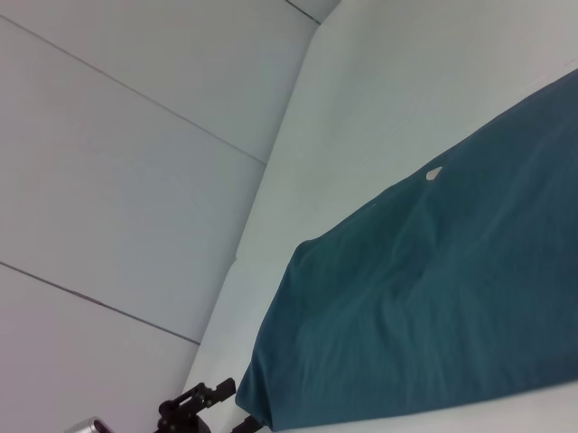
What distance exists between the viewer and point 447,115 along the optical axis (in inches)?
21.49

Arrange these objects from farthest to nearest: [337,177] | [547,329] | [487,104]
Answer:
[337,177], [487,104], [547,329]

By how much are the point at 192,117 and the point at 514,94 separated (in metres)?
0.72

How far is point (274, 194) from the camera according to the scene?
3.180 ft

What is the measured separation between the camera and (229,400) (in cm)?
70.7

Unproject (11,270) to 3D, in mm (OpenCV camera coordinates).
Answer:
(-439, 80, 856)

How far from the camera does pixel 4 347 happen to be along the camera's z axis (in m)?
0.82

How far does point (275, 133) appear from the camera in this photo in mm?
1156

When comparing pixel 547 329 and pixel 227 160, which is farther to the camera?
pixel 227 160

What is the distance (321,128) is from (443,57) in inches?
12.31

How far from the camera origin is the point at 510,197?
0.39m

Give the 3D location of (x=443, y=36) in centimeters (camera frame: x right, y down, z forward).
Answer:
(17.3, -21.2, 64.0)

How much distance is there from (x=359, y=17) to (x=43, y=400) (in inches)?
32.45

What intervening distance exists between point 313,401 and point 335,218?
24.3 centimetres

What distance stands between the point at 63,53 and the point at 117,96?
11.4 cm

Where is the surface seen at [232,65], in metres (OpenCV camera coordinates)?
(-0.128, -0.318, 1.135)

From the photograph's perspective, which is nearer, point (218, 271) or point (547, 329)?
point (547, 329)

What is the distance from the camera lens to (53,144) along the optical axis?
93.5cm

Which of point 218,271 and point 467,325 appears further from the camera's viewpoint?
point 218,271

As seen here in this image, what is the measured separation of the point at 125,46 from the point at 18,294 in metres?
0.49

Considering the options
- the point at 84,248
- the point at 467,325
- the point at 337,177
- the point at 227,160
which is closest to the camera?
the point at 467,325

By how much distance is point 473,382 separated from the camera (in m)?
0.35

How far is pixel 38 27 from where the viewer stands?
3.179 feet
